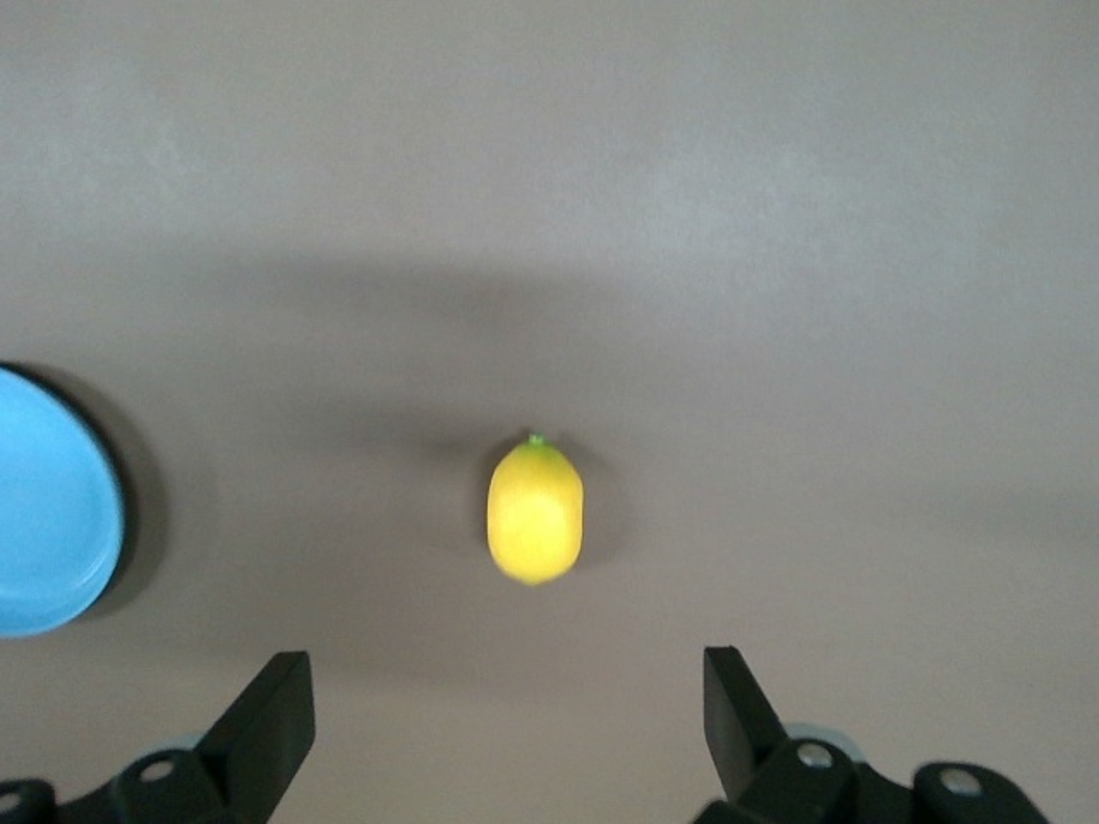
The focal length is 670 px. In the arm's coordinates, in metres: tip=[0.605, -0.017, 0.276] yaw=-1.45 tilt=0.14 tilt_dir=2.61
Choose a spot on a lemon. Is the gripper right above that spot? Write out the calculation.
Lemon: pixel (536, 490)
Spot straight below the gripper: (568, 411)
Error right in the image ≈ -0.016 m
Error up in the image ≈ -0.035 m
Image right, in the arm's axes = (cos(yaw), sin(yaw)) = (cos(-1.45), sin(-1.45)) = (0.121, -0.993)
Image up, in the arm's axes = (-sin(yaw), cos(yaw)) = (0.993, 0.121)
Move = error right × image right + error up × image up = -0.016 × (0.121, -0.993) + (-0.035) × (0.993, 0.121) = (-0.037, 0.012) m
Goal = tip + move = (0.605, -0.017) + (-0.037, 0.012) = (0.568, -0.005) m
Length of the move = √((-0.037)² + 0.012²) = 0.039 m
Lined up (within 0.02 m)? 0.039 ≥ 0.02, so no
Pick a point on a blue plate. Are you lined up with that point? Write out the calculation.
Blue plate: pixel (62, 507)
Spot straight below the gripper: (568, 411)
Error right in the image ≈ -0.357 m
Error up in the image ≈ -0.068 m
Image right, in the arm's axes = (cos(yaw), sin(yaw)) = (cos(-1.45), sin(-1.45)) = (0.121, -0.993)
Image up, in the arm's axes = (-sin(yaw), cos(yaw)) = (0.993, 0.121)
Move = error right × image right + error up × image up = -0.357 × (0.121, -0.993) + (-0.068) × (0.993, 0.121) = (-0.111, 0.346) m
Goal = tip + move = (0.605, -0.017) + (-0.111, 0.346) = (0.494, 0.329) m
Length of the move = √((-0.111)² + 0.346²) = 0.363 m
Lined up (within 0.02 m)? 0.363 ≥ 0.02, so no
